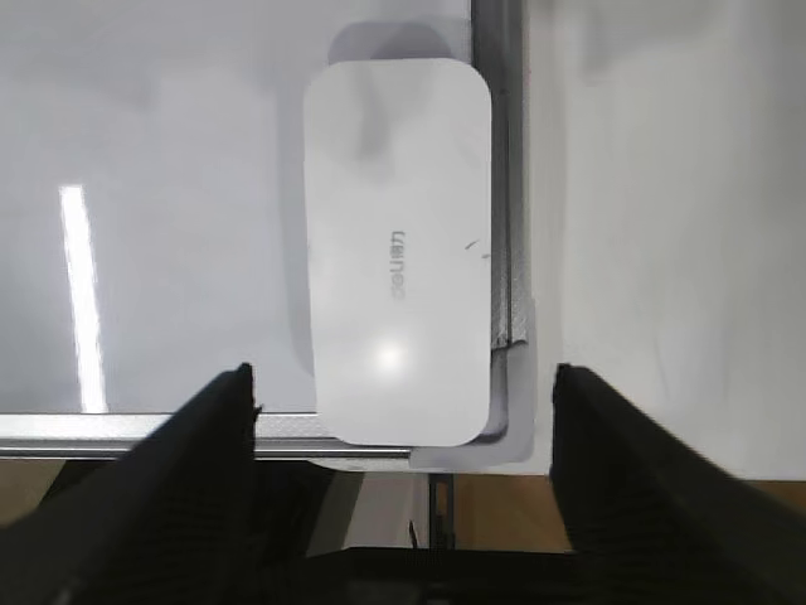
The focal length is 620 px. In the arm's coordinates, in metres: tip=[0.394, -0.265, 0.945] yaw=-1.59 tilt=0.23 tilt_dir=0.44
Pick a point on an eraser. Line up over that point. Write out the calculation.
Eraser: pixel (397, 253)
Spot straight below the gripper: (423, 295)
Offset right in the picture ≈ -0.009 m
Offset up in the picture ≈ 0.015 m
Picture right, in the arm's axes = (cos(yaw), sin(yaw)) = (cos(-1.59), sin(-1.59)) = (-0.019, -1.000)
Picture up, in the arm's axes = (-sin(yaw), cos(yaw)) = (1.000, -0.019)
Move = offset right × picture right + offset up × picture up = -0.009 × (-0.019, -1.000) + 0.015 × (1.000, -0.019) = (0.015, 0.009) m
Goal = tip + move = (0.394, -0.265) + (0.015, 0.009) = (0.409, -0.256) m
Distance to move = √(0.015² + 0.009²) = 0.017 m
Lined up before the move (within 0.02 m)? 0.017 < 0.02, so yes
